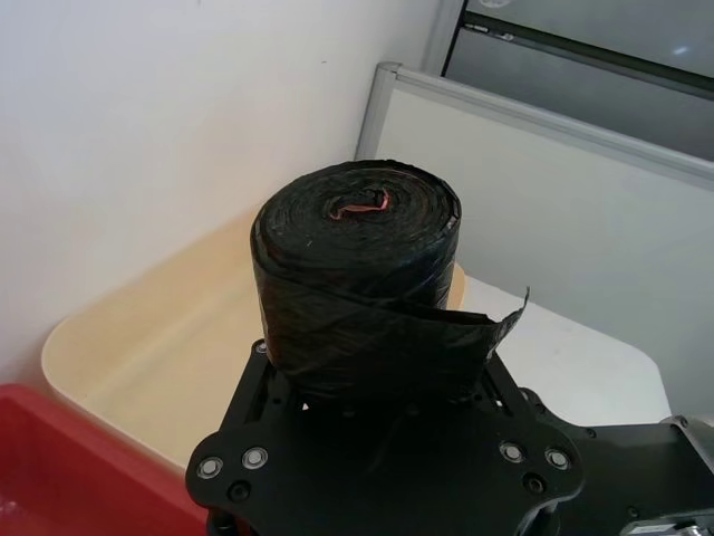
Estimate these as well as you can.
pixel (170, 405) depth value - 14.8 inches
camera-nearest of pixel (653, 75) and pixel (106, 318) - pixel (106, 318)
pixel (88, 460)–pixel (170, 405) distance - 5.9 inches
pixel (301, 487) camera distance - 4.3 inches
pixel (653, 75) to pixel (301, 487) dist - 33.2 inches
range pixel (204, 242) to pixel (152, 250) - 2.9 inches
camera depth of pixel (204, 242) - 18.0 inches
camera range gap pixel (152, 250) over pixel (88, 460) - 6.2 inches
